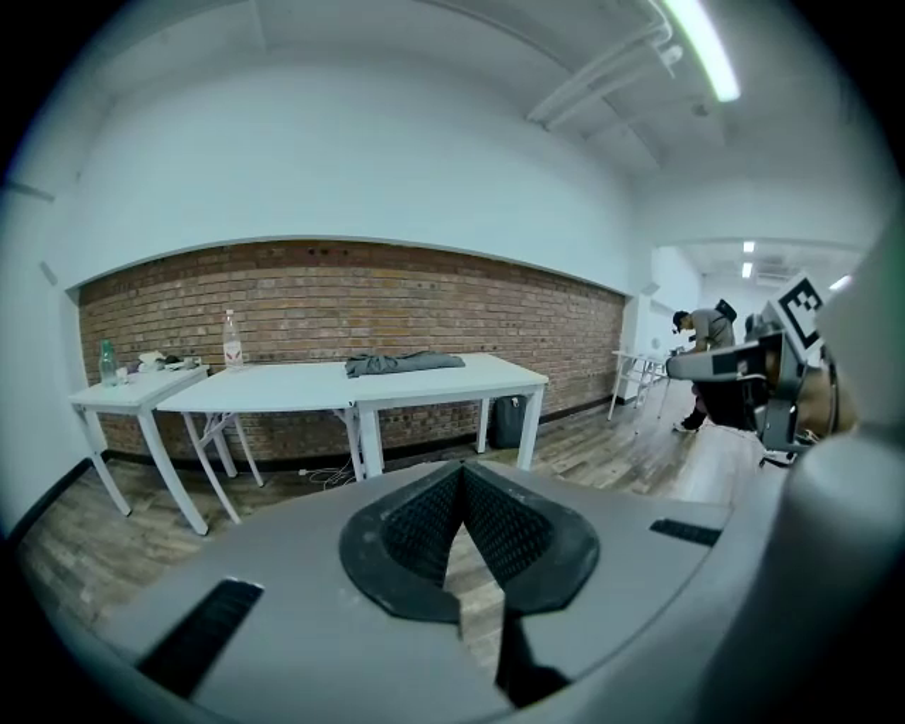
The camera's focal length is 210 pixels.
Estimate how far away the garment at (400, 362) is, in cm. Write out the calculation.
Real size ≈ 54.4 cm
Edge pixels: (345, 368), (460, 356)
Apparent size = √((460 − 345)² + (368 − 356)²) = 116 px
Depth = focal length × real size / apparent size = 210 × 54.4 / 116 = 98.5 cm
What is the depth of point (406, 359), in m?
0.954
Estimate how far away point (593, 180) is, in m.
1.543
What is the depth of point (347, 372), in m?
0.829
